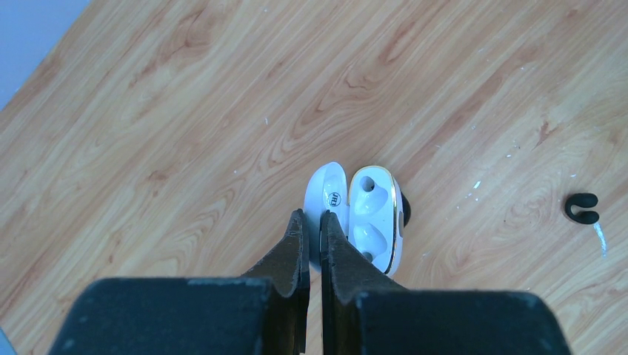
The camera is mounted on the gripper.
**Which is the closer of the two, pixel (398, 142) or pixel (166, 143)?**
pixel (398, 142)

**How far does pixel (158, 302) sit from pixel (487, 204)? Give it in cm.**
31.1 cm

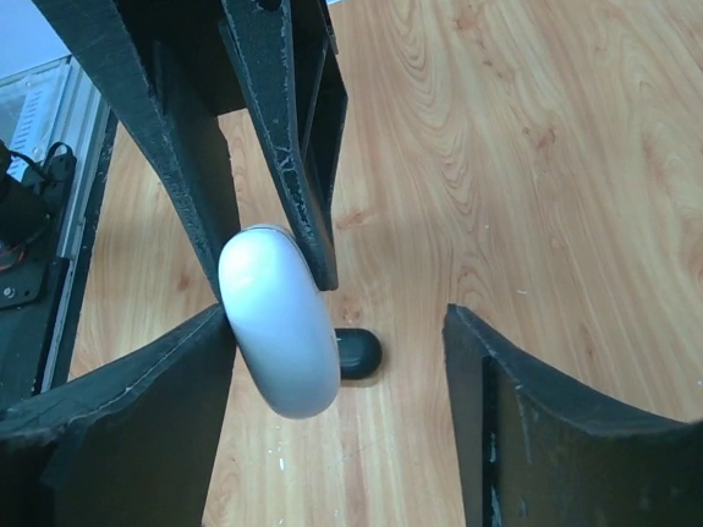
**Which is the closer of the two, pixel (69, 181) or pixel (250, 396)?**
pixel (250, 396)

**How far does pixel (16, 373) sit from pixel (401, 69)? Give it in cm.**
48.6 cm

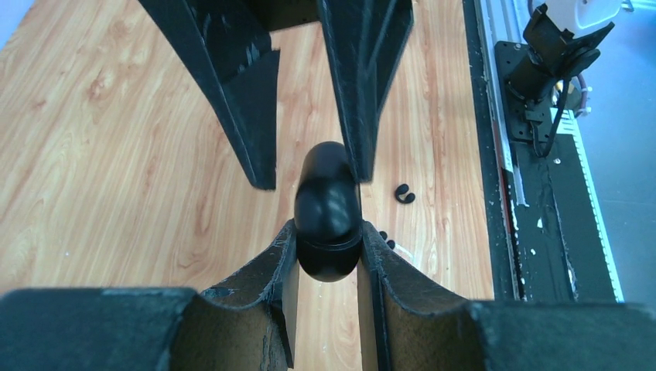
**Which is the closer of the two, pixel (176, 172) or pixel (597, 164)?**
pixel (176, 172)

**How far does pixel (324, 286) sit from pixel (105, 141)? Give it in cm.**
34.3 cm

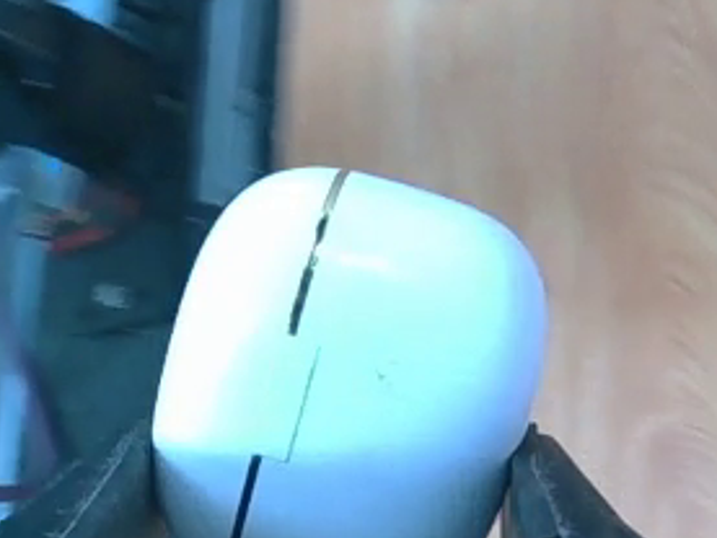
**Which is the closer of the two, pixel (141, 187) or pixel (221, 435)?**
pixel (221, 435)

**How far does pixel (601, 236) sit from pixel (322, 363)? Give it in cm.**
25.5 cm

